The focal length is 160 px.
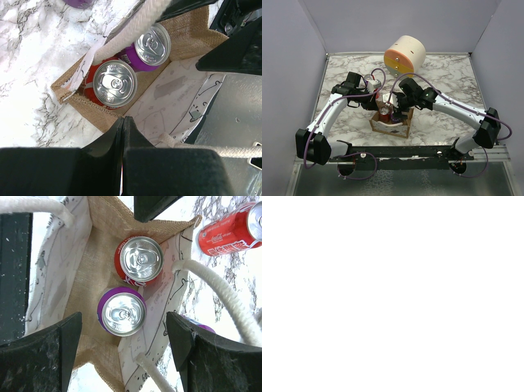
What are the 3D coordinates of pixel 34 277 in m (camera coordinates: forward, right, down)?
(0.141, -0.086, -0.015)

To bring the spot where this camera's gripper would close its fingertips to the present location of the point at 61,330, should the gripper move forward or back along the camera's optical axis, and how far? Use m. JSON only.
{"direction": "back", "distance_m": 0.048}

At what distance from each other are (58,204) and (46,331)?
0.105 m

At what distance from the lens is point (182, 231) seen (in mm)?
172

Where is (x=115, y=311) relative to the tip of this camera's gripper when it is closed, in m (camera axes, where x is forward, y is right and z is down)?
(0.044, -0.012, 0.002)

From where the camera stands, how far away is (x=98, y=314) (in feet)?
0.657

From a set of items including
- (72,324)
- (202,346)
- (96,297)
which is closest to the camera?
(202,346)

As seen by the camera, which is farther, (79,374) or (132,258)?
(79,374)

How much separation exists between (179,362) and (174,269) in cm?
9.7

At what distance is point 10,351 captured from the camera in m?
0.063

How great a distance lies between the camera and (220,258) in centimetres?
33.7

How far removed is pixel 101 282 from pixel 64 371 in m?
0.207

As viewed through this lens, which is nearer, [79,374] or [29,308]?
[29,308]

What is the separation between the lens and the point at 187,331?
0.320 feet

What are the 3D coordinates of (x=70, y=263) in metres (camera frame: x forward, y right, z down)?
(0.245, -0.094, -0.048)

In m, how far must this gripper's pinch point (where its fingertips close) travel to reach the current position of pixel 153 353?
0.055

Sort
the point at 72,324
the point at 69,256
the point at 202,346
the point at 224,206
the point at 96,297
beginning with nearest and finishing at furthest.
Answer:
the point at 202,346, the point at 72,324, the point at 69,256, the point at 96,297, the point at 224,206

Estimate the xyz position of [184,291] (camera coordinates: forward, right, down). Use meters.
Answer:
(0.157, 0.052, -0.004)

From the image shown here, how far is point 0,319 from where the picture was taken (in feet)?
0.909

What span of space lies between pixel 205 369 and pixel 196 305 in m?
0.281

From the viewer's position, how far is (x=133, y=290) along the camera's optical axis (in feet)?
0.669

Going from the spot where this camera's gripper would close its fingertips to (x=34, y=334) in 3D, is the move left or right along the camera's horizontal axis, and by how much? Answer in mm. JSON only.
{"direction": "left", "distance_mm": 49}

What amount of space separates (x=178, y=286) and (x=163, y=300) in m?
0.027

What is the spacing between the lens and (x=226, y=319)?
35.3 cm

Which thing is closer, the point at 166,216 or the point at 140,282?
the point at 140,282

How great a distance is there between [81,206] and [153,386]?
35.0 centimetres

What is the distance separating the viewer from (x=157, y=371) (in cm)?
14.5
